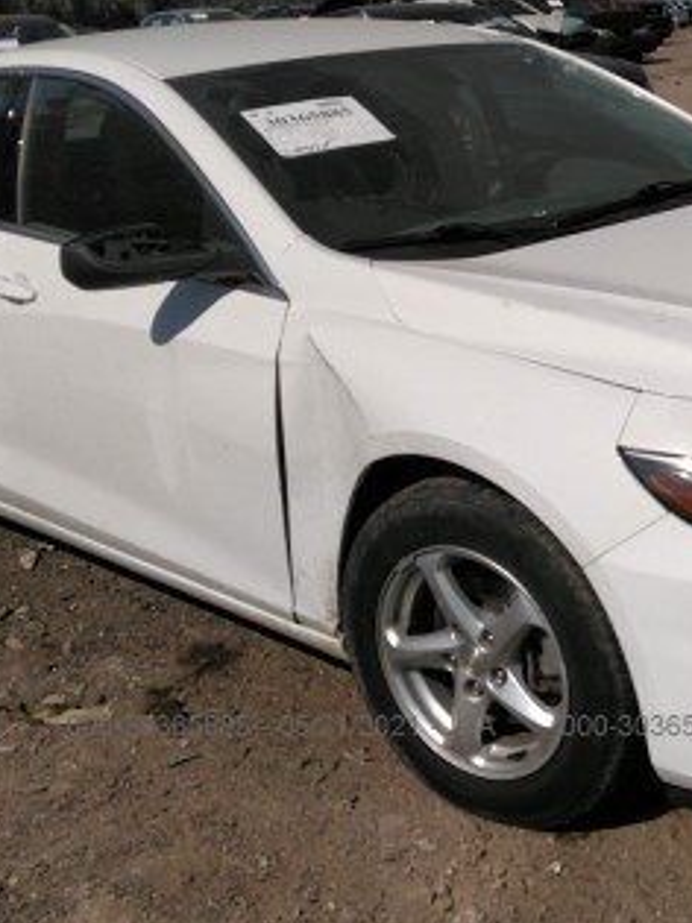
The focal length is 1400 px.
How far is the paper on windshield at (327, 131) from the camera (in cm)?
340.3
